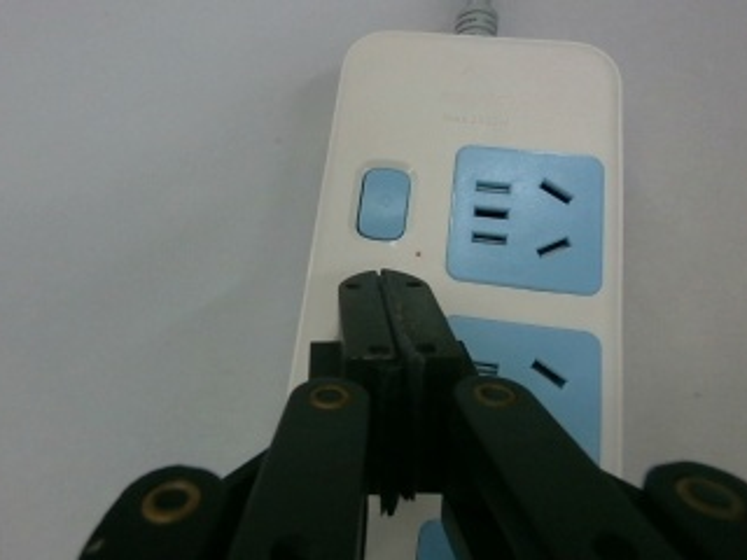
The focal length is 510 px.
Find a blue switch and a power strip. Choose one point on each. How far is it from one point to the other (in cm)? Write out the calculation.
Blue switch: at (384, 197), depth ≈ 12.1 cm
Power strip: at (475, 194), depth ≈ 11.9 cm
Difference in the image plane ≈ 2.1 cm
Depth difference = 12.1 - 11.9 = 0.2 cm
Straight-line distance = √(difference in the image plane² + depth difference²) = √(2.1² + 0.2²) = 2.1 cm
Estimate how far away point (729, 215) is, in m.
0.142
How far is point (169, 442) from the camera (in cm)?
13.8
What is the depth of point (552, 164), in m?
0.119
